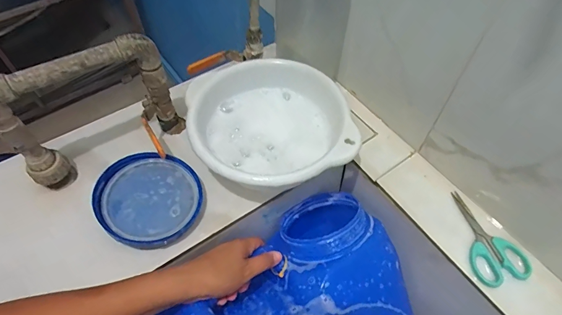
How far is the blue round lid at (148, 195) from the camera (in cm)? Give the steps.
Edges: (91, 200), (204, 200)
True size across the view ≈ 14.1 cm
Apparent size = 204 − 91 = 113 px
Focal length ≈ 360 px
Distance = focal length × true size / apparent size = 360 × 14.1 / 113 = 44.9 cm
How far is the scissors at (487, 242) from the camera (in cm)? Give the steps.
Edges: (451, 194), (531, 268)
True size across the view ≈ 13.6 cm
Apparent size = √((531 − 451)² + (268 − 194)²) = 109 px
Distance = focal length × true size / apparent size = 360 × 13.6 / 109 = 44.9 cm
